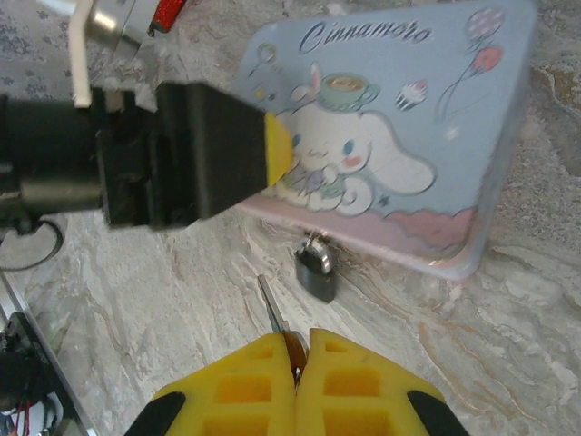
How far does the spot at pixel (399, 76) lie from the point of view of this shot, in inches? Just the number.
7.0
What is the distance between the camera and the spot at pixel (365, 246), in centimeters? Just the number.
16.9
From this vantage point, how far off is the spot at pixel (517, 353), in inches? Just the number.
7.2
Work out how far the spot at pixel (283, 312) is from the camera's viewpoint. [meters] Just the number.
0.262
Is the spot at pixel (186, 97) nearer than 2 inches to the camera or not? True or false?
false
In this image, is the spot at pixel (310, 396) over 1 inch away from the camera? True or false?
true
